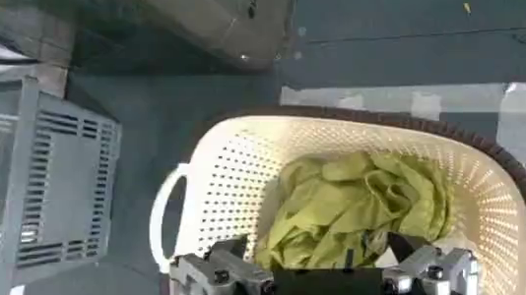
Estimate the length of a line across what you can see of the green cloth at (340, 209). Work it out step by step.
Actual size ≈ 20.2 cm
Edges: (278, 209), (455, 209)
Size in the image = 455 - 278 = 177 px
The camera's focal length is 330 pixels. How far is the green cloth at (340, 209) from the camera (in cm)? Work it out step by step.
Depth = focal length · actual size / size in the image = 330 · 20.2 / 177 = 37.7 cm
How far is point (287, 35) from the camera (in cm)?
49.9
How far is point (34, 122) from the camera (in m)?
0.500
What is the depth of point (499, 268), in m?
0.269
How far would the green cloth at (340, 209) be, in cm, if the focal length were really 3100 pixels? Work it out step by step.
Depth = focal length · actual size / size in the image = 3100 · 20.2 / 177 = 353.8 cm
